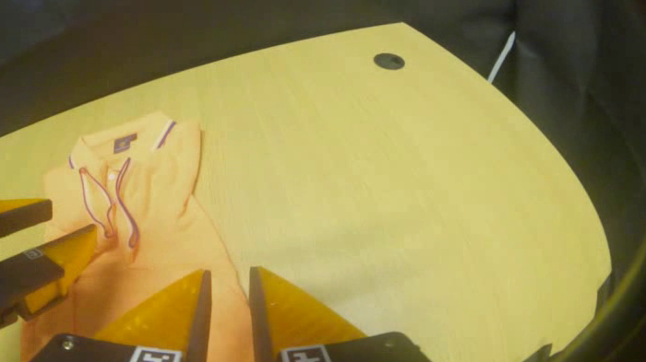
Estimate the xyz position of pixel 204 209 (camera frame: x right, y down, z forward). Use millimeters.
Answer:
(-124, 37, 295)

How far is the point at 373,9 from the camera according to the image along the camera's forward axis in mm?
503

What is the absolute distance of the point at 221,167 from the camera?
1.099 feet

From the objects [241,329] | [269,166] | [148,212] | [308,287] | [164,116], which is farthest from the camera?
[164,116]

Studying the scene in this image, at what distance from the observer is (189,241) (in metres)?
0.27

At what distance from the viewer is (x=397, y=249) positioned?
0.883 feet

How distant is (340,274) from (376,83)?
0.32m

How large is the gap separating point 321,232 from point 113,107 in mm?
448

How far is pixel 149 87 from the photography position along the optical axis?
0.46m

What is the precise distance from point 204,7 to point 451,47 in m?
0.52

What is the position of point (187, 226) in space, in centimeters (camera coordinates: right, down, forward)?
(-13.4, 5.6, 27.6)

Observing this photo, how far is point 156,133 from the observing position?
0.37 m

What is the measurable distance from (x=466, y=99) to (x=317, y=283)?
35.5 centimetres

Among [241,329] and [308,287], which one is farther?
[308,287]

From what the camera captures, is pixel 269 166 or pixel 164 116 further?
pixel 164 116

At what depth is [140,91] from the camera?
17.66 inches

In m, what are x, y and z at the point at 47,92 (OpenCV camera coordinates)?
(-0.527, -0.189, 0.363)

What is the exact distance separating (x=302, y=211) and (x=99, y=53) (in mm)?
463

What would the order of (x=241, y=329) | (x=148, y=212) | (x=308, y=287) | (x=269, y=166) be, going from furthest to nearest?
1. (x=269, y=166)
2. (x=148, y=212)
3. (x=308, y=287)
4. (x=241, y=329)

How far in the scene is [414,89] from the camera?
41.8 cm

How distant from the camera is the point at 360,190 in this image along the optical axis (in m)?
0.31

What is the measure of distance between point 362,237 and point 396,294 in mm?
72

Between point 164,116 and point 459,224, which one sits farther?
point 164,116
